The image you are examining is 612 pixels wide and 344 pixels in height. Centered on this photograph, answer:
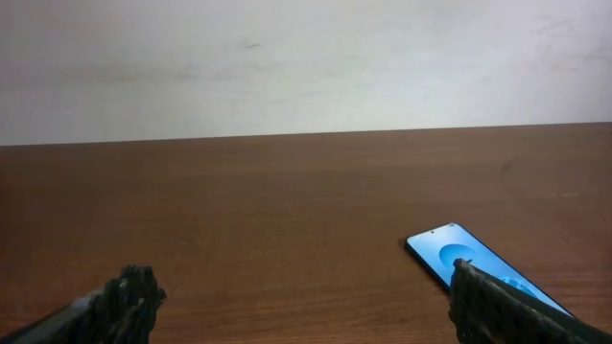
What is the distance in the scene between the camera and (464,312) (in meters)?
0.088

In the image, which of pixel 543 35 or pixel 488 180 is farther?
pixel 543 35

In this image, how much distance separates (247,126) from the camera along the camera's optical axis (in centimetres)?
61.1

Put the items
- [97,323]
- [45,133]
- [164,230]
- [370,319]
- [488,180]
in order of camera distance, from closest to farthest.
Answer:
[97,323], [370,319], [164,230], [488,180], [45,133]

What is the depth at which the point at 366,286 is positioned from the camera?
0.993ft

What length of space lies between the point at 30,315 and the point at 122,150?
350 millimetres

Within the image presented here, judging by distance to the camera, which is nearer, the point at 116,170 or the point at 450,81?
the point at 116,170

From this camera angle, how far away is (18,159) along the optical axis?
551 millimetres

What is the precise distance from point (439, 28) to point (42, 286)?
660 mm

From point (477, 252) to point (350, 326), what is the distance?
160 millimetres

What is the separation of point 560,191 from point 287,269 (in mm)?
403

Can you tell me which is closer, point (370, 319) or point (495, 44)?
point (370, 319)

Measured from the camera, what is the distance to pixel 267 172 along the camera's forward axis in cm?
49.5

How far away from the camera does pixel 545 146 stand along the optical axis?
558 millimetres

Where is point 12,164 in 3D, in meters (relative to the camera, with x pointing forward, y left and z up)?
(0.537, 0.509, 0.013)

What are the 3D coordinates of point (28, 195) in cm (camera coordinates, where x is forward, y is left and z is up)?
(45.0, 40.5, -3.5)

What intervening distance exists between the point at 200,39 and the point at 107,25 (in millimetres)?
149

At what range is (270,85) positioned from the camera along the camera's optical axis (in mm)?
575

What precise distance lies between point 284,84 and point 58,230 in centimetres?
40.4

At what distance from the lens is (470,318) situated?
8.6cm

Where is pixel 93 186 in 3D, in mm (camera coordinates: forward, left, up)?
(470, 323, -22)

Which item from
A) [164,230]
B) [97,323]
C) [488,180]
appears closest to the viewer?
[97,323]

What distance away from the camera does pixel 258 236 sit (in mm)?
368
